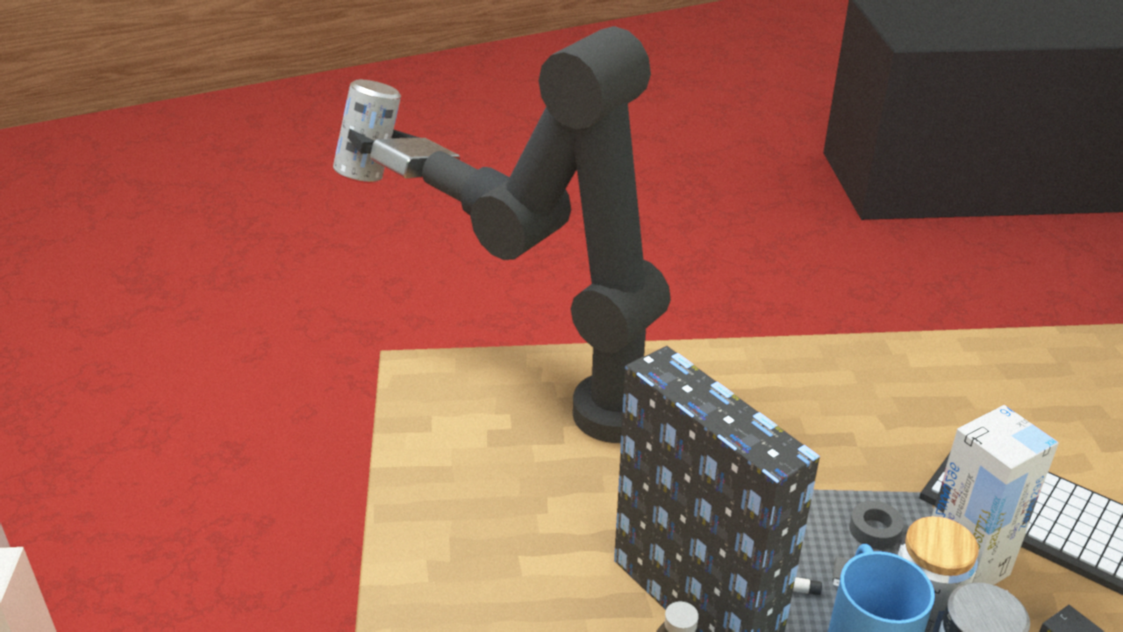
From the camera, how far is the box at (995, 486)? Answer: Maybe 111 centimetres.
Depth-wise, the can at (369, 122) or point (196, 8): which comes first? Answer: The can at (369, 122), by the look of it.
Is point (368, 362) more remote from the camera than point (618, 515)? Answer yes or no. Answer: yes
